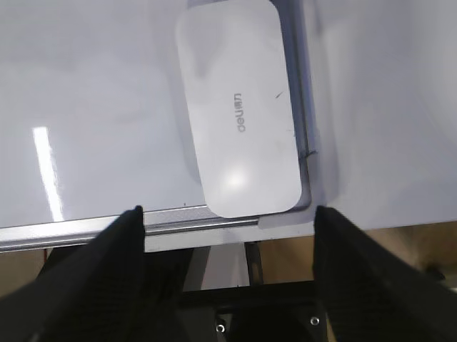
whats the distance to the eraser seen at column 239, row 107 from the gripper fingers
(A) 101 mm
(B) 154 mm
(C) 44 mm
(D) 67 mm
A
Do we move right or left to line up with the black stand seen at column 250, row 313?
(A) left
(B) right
B
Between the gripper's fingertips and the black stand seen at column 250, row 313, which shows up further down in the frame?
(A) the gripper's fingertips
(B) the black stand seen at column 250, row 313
B
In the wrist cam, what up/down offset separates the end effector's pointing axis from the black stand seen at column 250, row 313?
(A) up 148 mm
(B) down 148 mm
B
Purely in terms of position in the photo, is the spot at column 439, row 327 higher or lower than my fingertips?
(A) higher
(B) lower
B
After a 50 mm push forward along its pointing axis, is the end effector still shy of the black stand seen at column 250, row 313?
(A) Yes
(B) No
A
